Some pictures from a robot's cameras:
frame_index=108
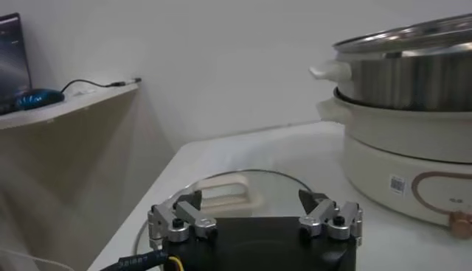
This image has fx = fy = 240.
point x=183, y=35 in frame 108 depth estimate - 66 cm
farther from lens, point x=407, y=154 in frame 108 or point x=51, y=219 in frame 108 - point x=51, y=219 in frame 108
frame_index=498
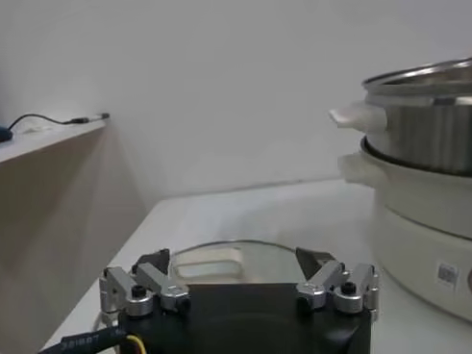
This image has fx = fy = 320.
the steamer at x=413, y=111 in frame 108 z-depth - 24 cm
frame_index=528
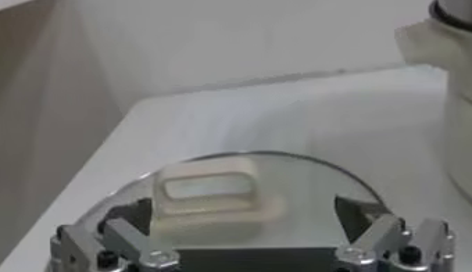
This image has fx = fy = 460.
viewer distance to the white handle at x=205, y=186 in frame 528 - 36 cm
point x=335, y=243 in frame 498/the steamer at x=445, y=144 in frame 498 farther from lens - point x=335, y=243 in frame 498
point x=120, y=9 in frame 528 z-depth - 71 cm
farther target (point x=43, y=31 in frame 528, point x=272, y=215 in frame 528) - point x=43, y=31 in frame 528
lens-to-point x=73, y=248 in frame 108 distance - 98 cm
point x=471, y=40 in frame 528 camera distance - 30 cm
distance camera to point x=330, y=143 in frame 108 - 55 cm
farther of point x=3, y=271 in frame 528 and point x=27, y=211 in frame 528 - point x=27, y=211 in frame 528
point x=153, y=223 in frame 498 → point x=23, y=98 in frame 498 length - 45 cm
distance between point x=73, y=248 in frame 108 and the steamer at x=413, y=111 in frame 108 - 122 cm
